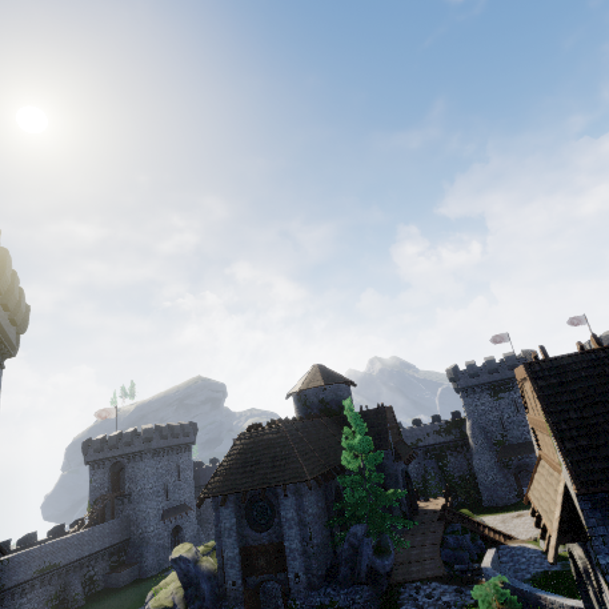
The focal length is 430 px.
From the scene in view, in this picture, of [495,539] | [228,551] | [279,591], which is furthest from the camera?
[495,539]

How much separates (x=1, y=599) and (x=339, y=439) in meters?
36.2

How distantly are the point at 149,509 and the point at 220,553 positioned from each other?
3782 cm

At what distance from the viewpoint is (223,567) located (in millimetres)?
26067

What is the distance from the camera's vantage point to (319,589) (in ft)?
78.6

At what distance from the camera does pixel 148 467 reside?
60347mm

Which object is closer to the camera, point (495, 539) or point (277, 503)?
point (277, 503)

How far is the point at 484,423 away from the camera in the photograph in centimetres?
5603

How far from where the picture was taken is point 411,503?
3810 centimetres

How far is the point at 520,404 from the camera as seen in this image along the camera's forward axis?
54836 mm

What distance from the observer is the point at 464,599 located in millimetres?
20601

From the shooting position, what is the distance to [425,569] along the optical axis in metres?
25.0

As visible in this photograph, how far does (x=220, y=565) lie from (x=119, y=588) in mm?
36342

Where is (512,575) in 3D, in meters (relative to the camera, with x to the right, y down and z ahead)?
(12.85, 16.41, 27.02)

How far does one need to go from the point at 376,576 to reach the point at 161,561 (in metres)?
44.9

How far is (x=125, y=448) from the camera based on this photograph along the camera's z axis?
61.5m

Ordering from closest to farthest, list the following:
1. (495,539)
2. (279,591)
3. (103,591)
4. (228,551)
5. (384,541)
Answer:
(384,541) → (228,551) → (279,591) → (495,539) → (103,591)

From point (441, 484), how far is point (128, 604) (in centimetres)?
3804

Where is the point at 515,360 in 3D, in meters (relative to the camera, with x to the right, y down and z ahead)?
(27.74, 7.18, 55.03)

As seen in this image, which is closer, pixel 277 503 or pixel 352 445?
pixel 277 503

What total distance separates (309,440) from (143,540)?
134ft

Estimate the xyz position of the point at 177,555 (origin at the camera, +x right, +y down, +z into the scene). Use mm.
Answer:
(-7288, 14589, 27234)

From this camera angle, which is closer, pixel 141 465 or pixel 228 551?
pixel 228 551
